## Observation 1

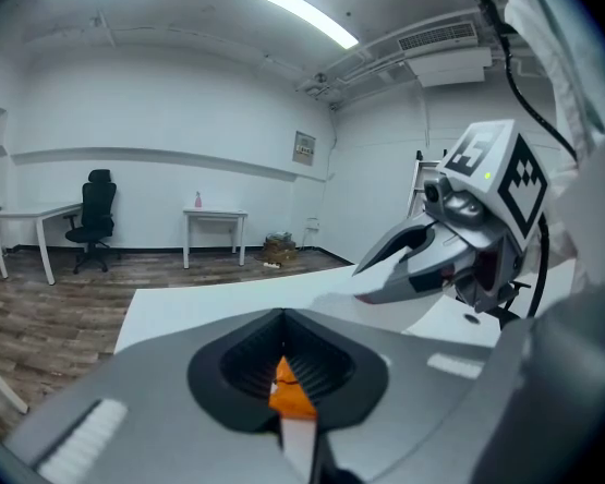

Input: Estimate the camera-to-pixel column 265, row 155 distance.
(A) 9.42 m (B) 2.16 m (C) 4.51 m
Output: B
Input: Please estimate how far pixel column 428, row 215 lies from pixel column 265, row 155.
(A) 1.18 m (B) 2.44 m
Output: B
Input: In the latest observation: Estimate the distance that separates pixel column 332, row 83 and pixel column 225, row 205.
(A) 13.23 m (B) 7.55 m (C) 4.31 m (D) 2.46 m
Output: D
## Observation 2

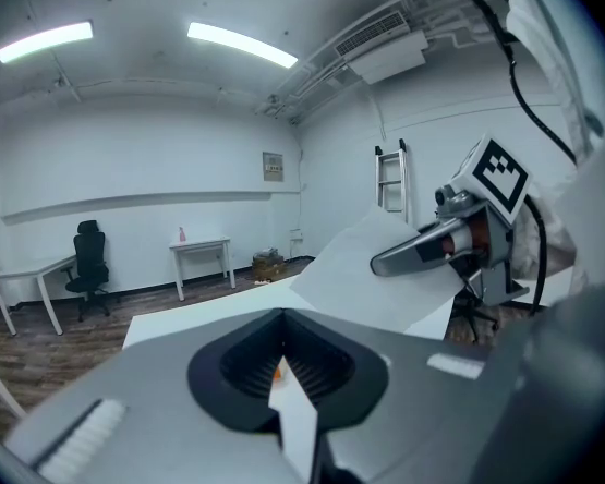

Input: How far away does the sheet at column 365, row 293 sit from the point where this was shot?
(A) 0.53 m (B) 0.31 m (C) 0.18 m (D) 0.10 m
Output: C
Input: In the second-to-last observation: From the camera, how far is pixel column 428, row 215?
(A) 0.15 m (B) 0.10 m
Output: A
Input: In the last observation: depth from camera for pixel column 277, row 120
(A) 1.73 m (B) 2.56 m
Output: B
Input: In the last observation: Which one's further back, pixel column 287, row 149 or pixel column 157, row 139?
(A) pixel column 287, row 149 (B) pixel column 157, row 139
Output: A
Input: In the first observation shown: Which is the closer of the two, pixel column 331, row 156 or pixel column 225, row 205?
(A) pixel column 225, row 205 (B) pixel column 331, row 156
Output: A
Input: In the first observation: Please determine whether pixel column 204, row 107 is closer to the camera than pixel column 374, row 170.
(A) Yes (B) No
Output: A
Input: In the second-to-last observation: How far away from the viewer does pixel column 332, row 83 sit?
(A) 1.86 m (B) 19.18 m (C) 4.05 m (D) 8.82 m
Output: A
